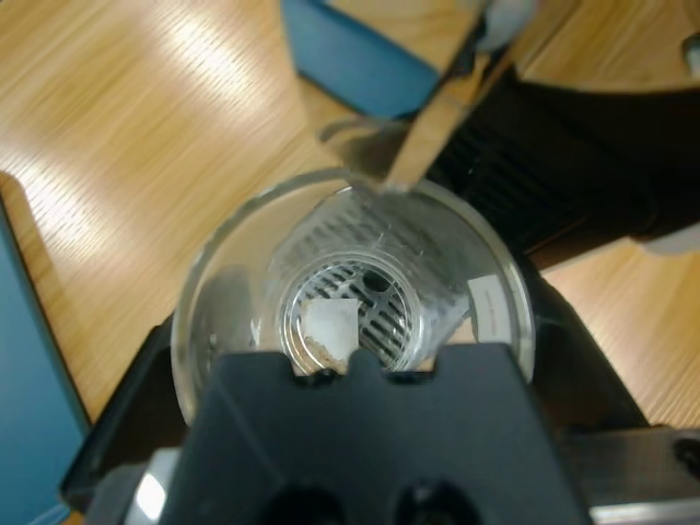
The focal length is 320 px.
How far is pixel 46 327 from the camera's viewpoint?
0.175 m

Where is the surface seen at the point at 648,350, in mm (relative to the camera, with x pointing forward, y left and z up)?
(167, -151, -35)

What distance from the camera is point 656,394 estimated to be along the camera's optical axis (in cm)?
16.3

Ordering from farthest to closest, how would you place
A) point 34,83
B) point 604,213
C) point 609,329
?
point 34,83, point 609,329, point 604,213

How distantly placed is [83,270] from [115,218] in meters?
0.035

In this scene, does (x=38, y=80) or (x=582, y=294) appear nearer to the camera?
(x=582, y=294)

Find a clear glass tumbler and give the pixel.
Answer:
(231, 296)

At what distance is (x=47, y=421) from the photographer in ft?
0.555

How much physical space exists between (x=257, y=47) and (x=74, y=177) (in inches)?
5.51

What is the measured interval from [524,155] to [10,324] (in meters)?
0.264

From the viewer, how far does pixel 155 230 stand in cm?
18.8

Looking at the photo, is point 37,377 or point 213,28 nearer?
point 37,377

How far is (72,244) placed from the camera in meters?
0.189

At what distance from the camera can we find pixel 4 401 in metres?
0.172

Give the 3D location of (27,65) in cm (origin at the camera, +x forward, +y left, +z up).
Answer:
(21.4, 23.1, 15.3)

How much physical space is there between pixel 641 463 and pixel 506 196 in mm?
59

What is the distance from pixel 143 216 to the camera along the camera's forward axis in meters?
0.190

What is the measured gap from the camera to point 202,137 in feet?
0.649
